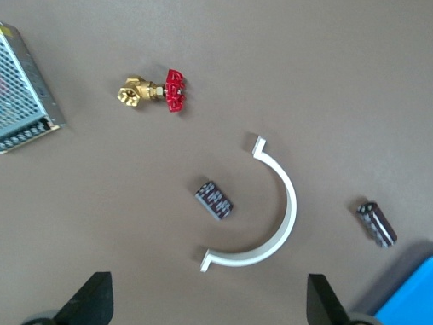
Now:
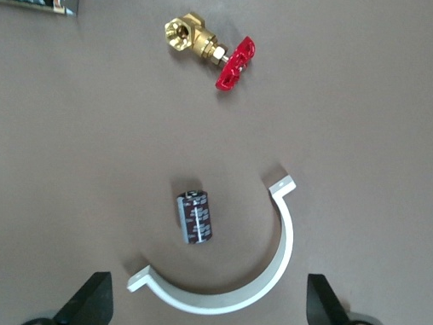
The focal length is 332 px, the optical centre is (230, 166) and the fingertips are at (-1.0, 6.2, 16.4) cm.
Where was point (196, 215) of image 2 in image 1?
[213, 199]
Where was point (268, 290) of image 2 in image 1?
[293, 221]
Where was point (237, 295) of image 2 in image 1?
[276, 236]
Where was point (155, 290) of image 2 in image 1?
[220, 262]
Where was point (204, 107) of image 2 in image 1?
[176, 127]
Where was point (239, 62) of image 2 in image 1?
[175, 89]
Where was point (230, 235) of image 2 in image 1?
[247, 198]
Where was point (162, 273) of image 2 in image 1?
[219, 249]
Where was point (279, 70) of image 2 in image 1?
[207, 72]
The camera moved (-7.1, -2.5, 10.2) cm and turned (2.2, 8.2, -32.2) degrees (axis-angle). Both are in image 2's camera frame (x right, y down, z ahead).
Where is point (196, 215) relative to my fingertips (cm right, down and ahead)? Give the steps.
In image 1: (213, 199)
Lens distortion: small
With the camera's turn undone = (213, 199) rotated by (-2.2, -8.2, 32.2) degrees = (148, 184)
Parallax in x = 148 - 196 = -48 px
Pixels from centre = 148 - 230 = -82 px
Depth = (focal length * move right - pixels from centre * move ahead) / parallax = (332 * (-7.1) - (-82) * 10.2) / (-48) = (-2357.2 - (-836.4)) / (-48) = -1520.8 / (-48) = 31.7 cm
Right of the camera = (x - centre x) * depth / focal length = (196 - 230) * 31.7 / 332 = -3.2 cm
Down from the camera = (y - centre y) * depth / focal length = (215 - 166) * 31.7 / 332 = 4.7 cm
From the fingertips = (right, down, depth) - fingertips = (-3.2, 4.7, 31.7) - (-1.0, 6.2, 16.4) = (-2.2, -1.5, 15.3) cm
Between the fingers? no
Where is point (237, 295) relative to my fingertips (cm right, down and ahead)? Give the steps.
In image 1: (276, 236)
Lens distortion: small
With the camera's turn undone = (276, 236) rotated by (-2.2, -8.2, 32.2) degrees = (183, 250)
Parallax in x = 183 - 237 = -54 px
Pixels from centre = 183 - 230 = -47 px
Depth = (focal length * move right - pixels from centre * move ahead) / parallax = (332 * (-7.1) - (-47) * 10.2) / (-54) = (-2357.2 - (-479.4)) / (-54) = -1877.8 / (-54) = 34.8 cm
Right of the camera = (x - centre x) * depth / focal length = (237 - 230) * 34.8 / 332 = 0.7 cm
Down from the camera = (y - centre y) * depth / focal length = (295 - 166) * 34.8 / 332 = 13.5 cm
From the fingertips = (right, down, depth) - fingertips = (0.7, 13.5, 34.8) - (-1.0, 6.2, 16.4) = (1.7, 7.3, 18.4) cm
Between the fingers? no
